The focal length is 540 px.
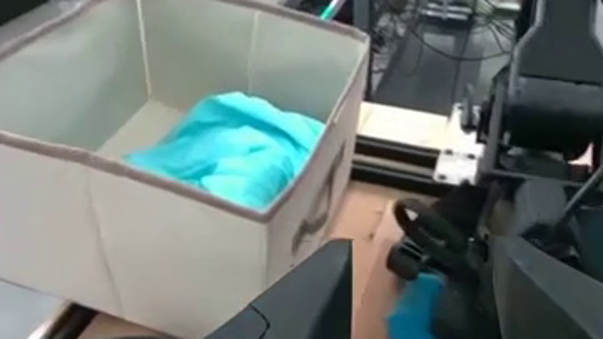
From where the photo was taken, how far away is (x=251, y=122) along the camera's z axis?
22.96 inches

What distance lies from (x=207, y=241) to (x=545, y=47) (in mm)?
275

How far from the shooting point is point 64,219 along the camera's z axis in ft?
1.500

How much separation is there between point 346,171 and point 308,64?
0.427 feet

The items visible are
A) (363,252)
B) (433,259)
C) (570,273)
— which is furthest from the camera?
(363,252)

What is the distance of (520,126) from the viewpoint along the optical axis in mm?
348

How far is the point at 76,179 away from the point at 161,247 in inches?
3.11

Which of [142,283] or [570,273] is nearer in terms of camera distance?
[570,273]

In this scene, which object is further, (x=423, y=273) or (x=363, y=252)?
(x=363, y=252)

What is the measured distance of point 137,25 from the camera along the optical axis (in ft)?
2.214

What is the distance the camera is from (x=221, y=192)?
0.507 meters

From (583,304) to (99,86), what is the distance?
0.634 metres

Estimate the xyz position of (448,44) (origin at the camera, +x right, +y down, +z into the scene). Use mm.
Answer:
(716, -610, 2562)

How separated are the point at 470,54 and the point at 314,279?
2582 mm

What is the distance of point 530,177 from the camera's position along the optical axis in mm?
343

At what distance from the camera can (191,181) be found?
537 mm

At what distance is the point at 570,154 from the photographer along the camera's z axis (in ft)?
1.133

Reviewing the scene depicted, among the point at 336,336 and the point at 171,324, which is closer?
the point at 336,336

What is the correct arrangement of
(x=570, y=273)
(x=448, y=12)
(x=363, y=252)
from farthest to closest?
(x=448, y=12) > (x=363, y=252) > (x=570, y=273)

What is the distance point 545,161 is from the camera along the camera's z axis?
350mm

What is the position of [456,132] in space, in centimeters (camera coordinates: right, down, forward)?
(22.0, -5.2, 74.4)

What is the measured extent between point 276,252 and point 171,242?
8.0 cm

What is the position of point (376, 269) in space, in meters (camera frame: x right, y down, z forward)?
(0.084, 0.110, 0.590)
